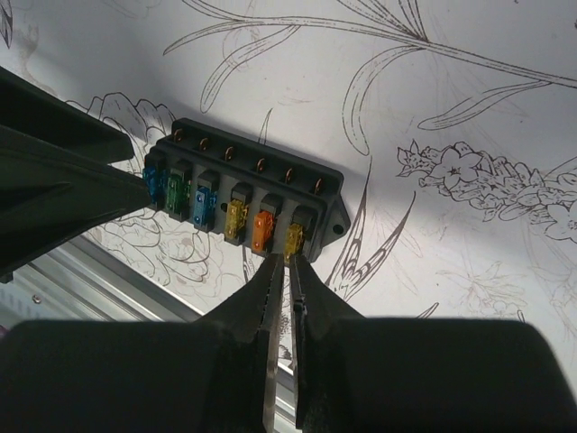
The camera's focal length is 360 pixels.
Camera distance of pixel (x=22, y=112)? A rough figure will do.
About 16cm.
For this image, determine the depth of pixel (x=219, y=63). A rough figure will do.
About 17cm.
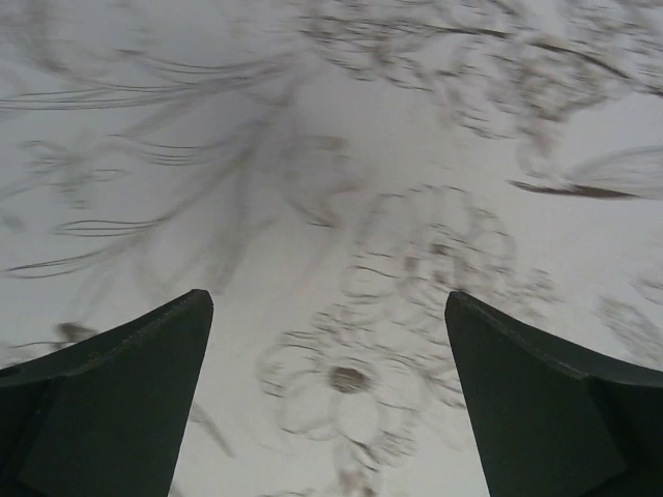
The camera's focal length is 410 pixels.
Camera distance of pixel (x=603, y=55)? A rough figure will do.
About 27cm.
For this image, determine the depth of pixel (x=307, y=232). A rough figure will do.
About 22cm.
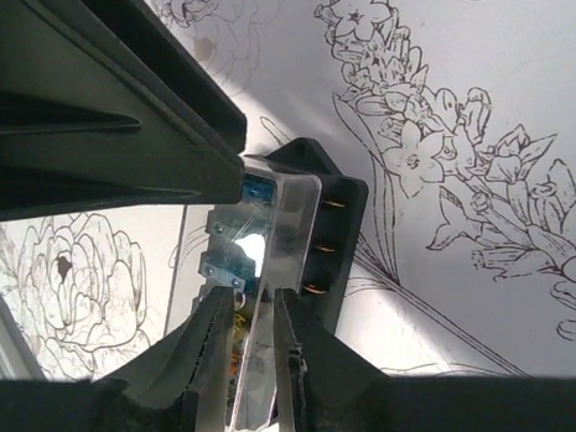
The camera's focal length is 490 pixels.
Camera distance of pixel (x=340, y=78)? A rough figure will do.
About 17cm.
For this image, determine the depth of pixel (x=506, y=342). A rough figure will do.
About 15cm.
